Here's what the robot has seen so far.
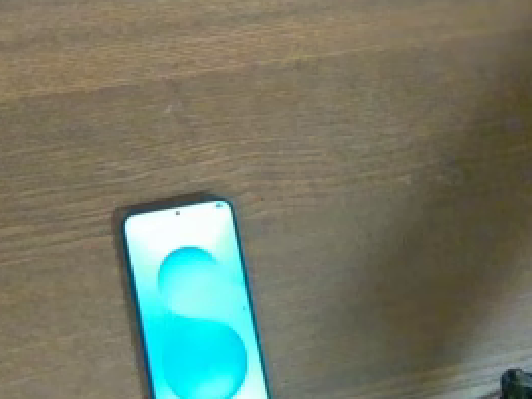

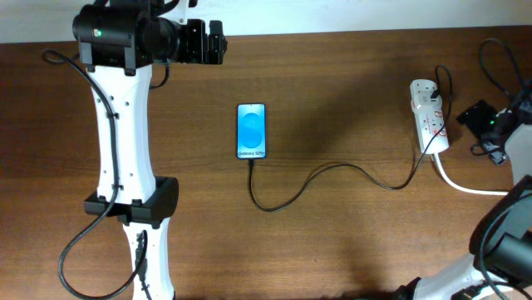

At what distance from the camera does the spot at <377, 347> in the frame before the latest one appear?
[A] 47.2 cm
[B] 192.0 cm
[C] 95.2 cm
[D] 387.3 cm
[A]
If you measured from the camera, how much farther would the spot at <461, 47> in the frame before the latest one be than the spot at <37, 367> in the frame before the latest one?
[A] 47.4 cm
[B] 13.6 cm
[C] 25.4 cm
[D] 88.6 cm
[B]
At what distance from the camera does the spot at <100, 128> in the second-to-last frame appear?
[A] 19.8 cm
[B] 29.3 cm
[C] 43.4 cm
[C]
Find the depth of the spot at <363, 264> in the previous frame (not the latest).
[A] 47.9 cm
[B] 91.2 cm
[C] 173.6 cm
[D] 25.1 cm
[A]
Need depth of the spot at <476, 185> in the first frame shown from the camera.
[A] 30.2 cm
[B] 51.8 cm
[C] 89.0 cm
[B]
